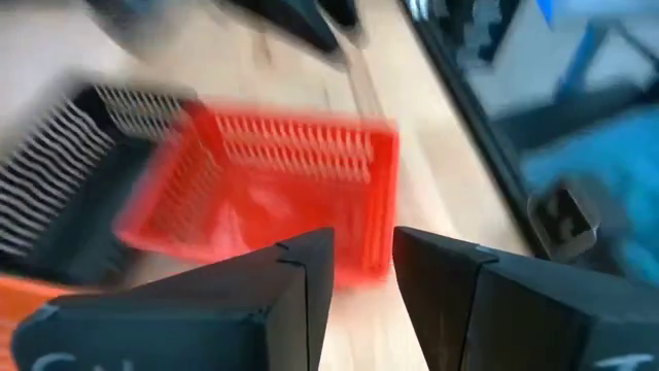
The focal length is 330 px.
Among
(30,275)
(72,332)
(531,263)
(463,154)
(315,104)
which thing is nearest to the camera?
(72,332)

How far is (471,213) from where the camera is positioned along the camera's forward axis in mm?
290

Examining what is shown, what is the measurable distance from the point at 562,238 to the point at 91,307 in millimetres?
282

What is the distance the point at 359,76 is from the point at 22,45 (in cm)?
48.2

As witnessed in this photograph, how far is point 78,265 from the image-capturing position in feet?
0.85

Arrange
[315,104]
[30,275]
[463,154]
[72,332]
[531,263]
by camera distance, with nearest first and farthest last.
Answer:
[72,332]
[531,263]
[30,275]
[463,154]
[315,104]

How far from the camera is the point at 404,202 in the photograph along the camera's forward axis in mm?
297

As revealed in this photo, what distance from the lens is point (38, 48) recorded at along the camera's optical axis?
1.523ft

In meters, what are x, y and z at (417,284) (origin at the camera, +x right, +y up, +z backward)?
(0.022, -0.025, -0.086)

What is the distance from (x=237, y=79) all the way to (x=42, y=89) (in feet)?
0.79

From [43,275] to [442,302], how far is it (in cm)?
30.7

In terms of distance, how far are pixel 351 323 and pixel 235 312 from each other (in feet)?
0.70

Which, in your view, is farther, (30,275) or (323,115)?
(323,115)

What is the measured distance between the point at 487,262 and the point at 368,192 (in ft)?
0.79

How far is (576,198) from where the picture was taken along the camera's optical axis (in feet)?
0.76

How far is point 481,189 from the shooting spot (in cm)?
30.7

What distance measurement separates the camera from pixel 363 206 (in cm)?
29.1

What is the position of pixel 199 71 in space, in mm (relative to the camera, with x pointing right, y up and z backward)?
(-171, 150, -425)

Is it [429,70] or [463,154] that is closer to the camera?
[463,154]

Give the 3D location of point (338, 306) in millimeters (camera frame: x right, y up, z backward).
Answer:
(4, -85, -240)

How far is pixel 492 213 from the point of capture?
29.0 centimetres

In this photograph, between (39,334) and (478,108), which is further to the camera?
(478,108)

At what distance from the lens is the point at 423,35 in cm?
47.4
